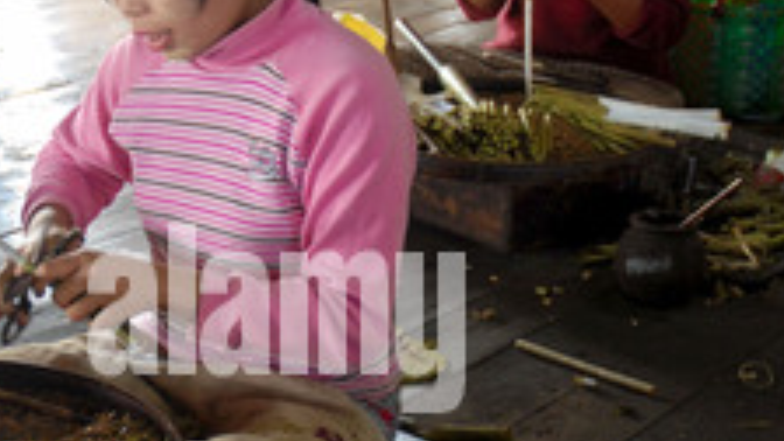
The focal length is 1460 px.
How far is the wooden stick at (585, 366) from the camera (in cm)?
305.1
